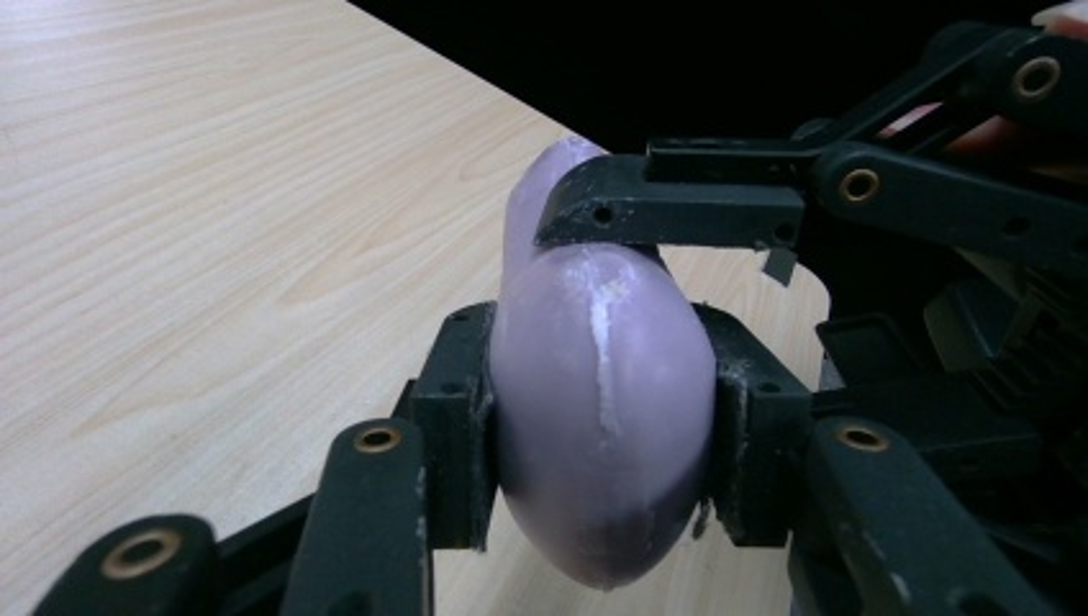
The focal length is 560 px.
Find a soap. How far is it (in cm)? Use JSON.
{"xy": [604, 424], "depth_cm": 6.8}
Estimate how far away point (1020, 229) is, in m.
0.082
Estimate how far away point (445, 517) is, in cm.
7.7
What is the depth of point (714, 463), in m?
0.082
